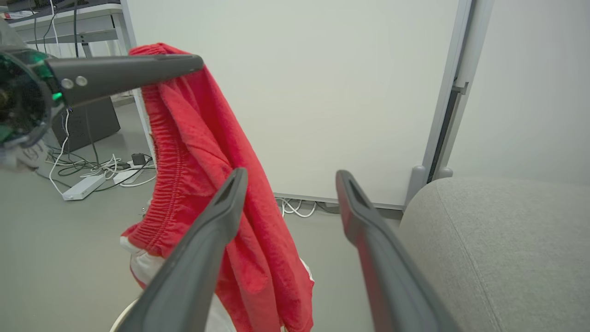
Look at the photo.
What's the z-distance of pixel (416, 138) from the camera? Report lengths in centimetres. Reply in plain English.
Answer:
Pixel (416, 138) is at a depth of 68.0 centimeters.
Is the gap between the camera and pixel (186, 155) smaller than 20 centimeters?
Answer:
Yes.
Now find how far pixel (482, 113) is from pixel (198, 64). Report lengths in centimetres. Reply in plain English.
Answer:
Measured in 3D, the distance from pixel (198, 64) to pixel (482, 113) is 75.7 centimeters.
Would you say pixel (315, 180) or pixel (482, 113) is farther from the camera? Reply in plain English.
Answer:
Of pixel (315, 180) and pixel (482, 113), the more remote from the camera is pixel (315, 180).
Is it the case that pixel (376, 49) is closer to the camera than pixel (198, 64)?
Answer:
No.
